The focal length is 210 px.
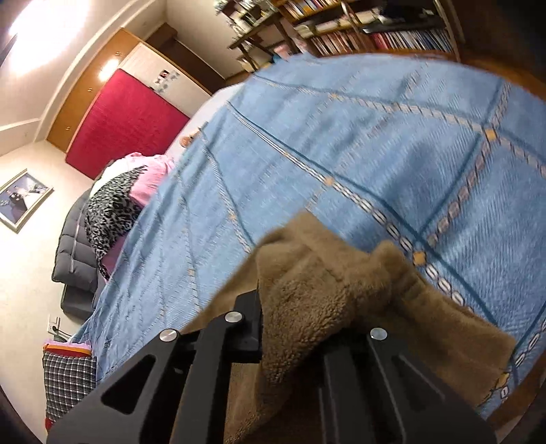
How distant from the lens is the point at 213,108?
169.1cm

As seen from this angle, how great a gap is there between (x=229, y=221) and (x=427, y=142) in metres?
0.293

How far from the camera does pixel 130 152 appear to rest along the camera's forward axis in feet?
9.030

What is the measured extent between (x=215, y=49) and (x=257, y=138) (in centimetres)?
464.2

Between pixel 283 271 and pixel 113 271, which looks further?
pixel 113 271

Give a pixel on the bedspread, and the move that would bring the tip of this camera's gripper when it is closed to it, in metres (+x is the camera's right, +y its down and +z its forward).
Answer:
[341, 136], offset (0.090, -0.148, 0.113)

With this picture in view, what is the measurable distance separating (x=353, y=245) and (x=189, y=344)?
0.141 m

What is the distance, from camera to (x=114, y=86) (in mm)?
2065

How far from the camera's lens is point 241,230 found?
302mm

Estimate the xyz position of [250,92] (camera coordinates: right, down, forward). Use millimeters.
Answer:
(-56, -383, 525)

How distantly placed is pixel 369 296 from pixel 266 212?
21.2 centimetres

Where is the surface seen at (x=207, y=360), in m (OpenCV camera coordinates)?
(-0.021, 0.045, 0.057)

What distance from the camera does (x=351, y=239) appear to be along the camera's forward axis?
165 millimetres

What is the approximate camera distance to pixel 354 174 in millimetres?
197

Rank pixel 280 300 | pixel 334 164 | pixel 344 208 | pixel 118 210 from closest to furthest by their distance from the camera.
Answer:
pixel 280 300
pixel 344 208
pixel 334 164
pixel 118 210

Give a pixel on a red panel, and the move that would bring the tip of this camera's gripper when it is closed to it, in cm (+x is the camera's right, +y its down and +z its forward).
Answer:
(123, 119), offset (-234.8, -169.6, 230.4)

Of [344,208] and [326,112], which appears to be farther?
[326,112]

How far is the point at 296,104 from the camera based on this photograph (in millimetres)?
349

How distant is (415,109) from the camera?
16.2 cm

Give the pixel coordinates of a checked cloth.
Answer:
(68,379)
